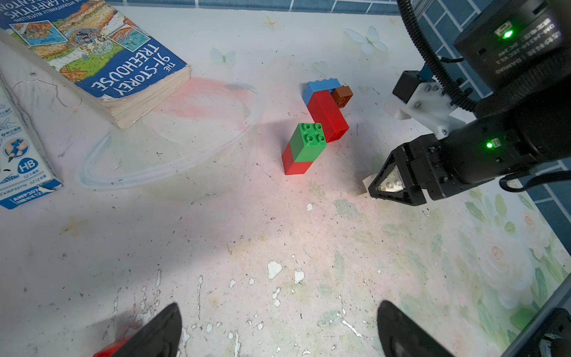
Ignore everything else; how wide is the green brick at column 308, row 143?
About 5.0 centimetres across.
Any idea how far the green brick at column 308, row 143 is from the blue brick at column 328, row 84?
Best guess: 17.2 centimetres.
